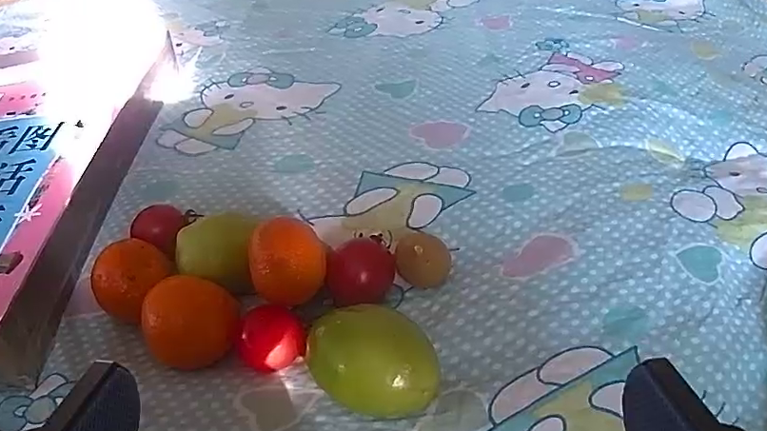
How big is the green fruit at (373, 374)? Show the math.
Physical size ≈ 4.4 cm
Opposite edges: (373, 304), (373, 417)
Apparent size = 417 − 304 = 113 px
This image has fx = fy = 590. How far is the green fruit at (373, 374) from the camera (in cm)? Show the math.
Depth = focal length × physical size / apparent size = 590 × 4.4 / 113 = 23.0 cm
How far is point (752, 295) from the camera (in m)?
0.236
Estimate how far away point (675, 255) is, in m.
0.256
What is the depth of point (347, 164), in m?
0.342
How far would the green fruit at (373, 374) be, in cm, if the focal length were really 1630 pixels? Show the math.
Depth = focal length × physical size / apparent size = 1630 × 4.4 / 113 = 63.5 cm
